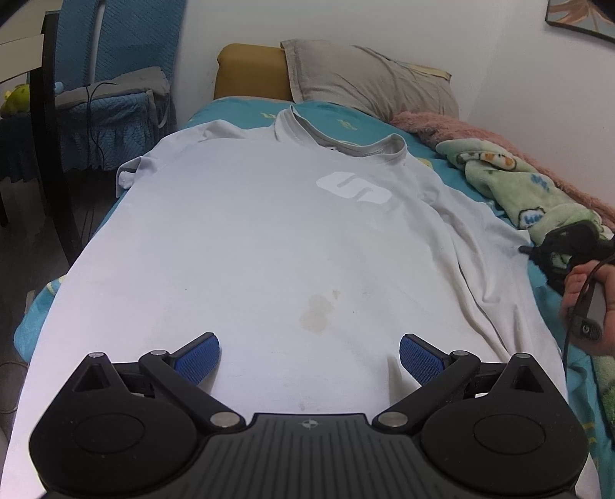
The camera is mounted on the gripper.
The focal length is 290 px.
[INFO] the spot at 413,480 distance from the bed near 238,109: 27.6 in.
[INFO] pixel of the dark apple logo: Not found.
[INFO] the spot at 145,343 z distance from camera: 5.7 in.
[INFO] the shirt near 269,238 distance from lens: 9.2 in.
